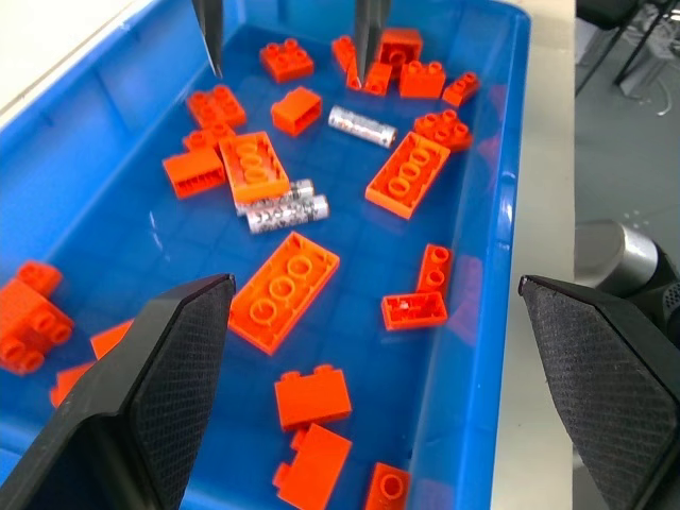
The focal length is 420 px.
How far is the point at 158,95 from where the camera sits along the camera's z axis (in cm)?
26.1

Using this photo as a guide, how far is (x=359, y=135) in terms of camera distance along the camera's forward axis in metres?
0.27

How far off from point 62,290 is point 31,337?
34 millimetres

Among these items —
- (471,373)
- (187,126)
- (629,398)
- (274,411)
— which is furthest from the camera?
(187,126)

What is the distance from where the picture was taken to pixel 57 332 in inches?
7.14

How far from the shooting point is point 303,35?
1.078 ft

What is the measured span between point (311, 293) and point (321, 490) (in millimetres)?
85

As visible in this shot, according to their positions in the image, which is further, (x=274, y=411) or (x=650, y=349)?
(x=274, y=411)

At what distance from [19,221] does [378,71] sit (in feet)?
0.77

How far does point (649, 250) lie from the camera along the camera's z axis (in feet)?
1.23

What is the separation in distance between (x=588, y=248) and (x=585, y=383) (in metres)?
0.37

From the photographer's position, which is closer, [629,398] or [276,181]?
[629,398]

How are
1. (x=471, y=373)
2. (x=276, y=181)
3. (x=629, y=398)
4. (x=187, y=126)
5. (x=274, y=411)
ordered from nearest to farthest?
(x=629, y=398)
(x=471, y=373)
(x=274, y=411)
(x=276, y=181)
(x=187, y=126)

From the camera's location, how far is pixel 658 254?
1.235 ft

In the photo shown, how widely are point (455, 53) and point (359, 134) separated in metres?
0.11

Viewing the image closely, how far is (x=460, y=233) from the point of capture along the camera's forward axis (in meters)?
0.23

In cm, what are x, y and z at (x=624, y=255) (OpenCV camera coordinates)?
(25.5, -0.1, 37.1)

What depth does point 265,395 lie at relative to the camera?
184 millimetres

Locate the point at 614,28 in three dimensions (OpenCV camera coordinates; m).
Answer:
(0.759, -0.637, 1.140)

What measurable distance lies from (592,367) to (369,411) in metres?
0.12

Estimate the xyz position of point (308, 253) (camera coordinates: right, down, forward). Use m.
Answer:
(-0.017, -0.002, 0.218)

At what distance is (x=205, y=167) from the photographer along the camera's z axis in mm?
236

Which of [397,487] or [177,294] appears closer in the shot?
[177,294]
